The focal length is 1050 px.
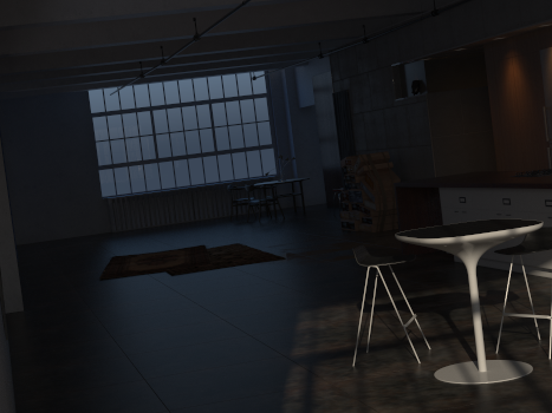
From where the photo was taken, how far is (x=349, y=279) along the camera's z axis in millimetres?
12106

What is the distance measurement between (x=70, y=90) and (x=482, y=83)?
1067 centimetres

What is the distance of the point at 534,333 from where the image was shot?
793 centimetres

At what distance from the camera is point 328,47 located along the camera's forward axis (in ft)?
70.4

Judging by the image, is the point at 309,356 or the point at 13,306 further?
the point at 13,306

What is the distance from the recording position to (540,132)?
565 inches

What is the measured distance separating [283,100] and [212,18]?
1100 cm

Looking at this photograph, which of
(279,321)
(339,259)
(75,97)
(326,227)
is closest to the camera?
(279,321)

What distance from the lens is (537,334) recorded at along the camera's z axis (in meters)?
7.88

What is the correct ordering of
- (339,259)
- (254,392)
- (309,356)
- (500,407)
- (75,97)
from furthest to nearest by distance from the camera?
(75,97) → (339,259) → (309,356) → (254,392) → (500,407)

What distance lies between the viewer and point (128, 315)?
11255mm

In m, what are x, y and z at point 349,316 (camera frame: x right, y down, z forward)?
(0.66, 1.01, 9.57)

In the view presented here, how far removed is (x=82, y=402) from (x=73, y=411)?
225mm

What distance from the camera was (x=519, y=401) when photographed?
6.08m

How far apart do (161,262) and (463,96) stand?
5435mm

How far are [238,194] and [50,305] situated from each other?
13.8 metres

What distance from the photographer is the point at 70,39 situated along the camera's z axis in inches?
610

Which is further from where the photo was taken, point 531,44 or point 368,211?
point 368,211

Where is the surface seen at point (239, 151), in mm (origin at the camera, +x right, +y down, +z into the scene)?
(-950, -1408, 26837)

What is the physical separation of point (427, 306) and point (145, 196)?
55.4ft

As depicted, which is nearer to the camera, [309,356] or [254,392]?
[254,392]

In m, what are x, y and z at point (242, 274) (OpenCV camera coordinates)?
(-0.44, 0.90, 13.78)

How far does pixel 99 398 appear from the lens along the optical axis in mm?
7375
